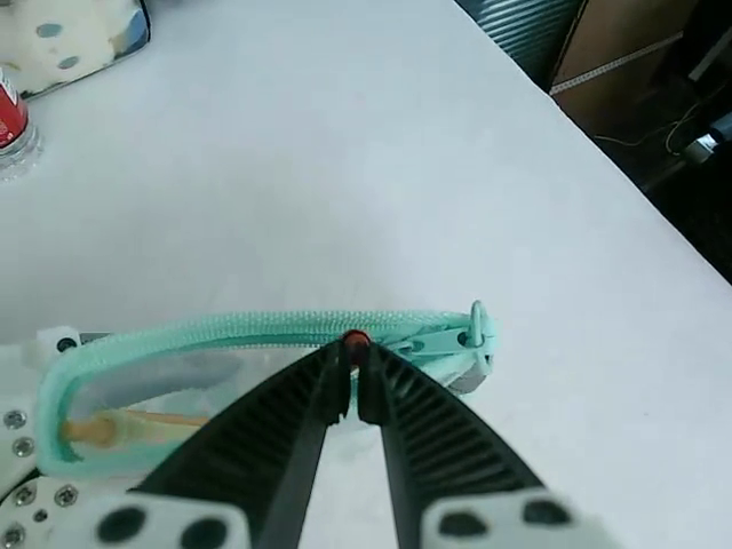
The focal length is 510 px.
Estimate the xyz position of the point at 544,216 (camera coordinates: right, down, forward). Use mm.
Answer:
(134, -46, 411)

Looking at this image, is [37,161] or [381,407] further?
[37,161]

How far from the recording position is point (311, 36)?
17.42 inches

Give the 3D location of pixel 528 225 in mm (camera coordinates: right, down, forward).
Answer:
(120, -38, 406)

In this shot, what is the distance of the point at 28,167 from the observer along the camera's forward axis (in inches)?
13.94

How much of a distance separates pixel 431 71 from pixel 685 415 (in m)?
0.34

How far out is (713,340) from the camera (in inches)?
15.51

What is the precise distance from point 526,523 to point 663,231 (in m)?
0.42

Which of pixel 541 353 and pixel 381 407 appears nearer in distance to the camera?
pixel 381 407

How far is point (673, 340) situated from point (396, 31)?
343 millimetres

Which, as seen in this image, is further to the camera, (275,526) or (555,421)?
(555,421)

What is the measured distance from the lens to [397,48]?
0.45m

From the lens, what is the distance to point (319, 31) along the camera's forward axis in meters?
0.45

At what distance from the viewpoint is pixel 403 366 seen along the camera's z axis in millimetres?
125

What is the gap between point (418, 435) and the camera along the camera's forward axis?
0.327 feet

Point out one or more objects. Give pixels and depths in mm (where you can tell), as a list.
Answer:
- white desk [286,172]: 388 mm
- mint-green pouch [275,328]: 168 mm
- wooden pencil [114,429]
- red container [9,120]

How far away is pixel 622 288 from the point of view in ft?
1.30

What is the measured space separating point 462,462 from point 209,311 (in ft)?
0.91
